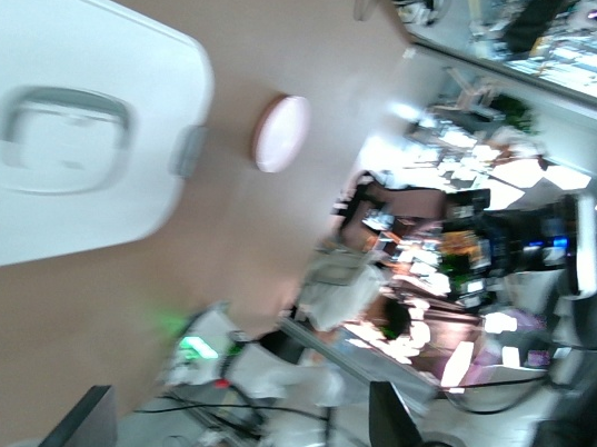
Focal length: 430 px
To point directly at the box located at 37,147, which way does the arm need to shift in the wrist camera view, upward or downward? -> up
to reach the box located at 37,147 do the jaws go right? -> No
Would the box located at 37,147 remain out ahead of the end effector after it moves 30 cm forward? -> No
